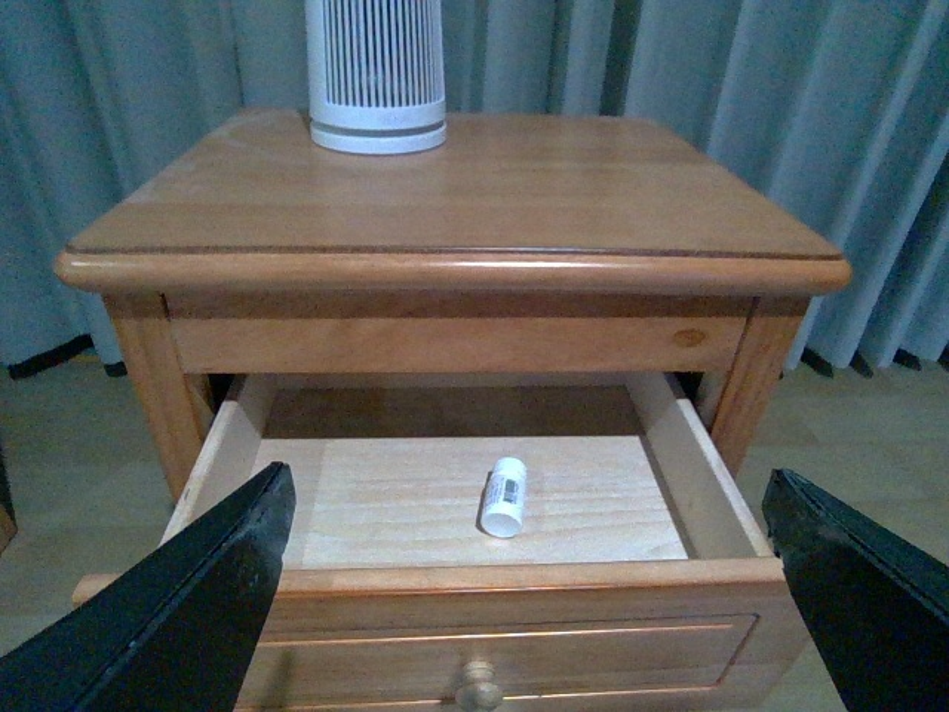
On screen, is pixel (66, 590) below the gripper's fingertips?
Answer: Yes
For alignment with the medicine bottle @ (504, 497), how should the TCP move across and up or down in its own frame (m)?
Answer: Right by 0.014 m; down by 0.231 m
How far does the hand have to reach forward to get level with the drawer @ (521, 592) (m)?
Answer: Around 0.112 m
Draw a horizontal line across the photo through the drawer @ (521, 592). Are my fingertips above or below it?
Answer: Above
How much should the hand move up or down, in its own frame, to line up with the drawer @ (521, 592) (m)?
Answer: Down by 0.166 m
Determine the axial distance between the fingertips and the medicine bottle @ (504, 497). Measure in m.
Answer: Around 0.248 m
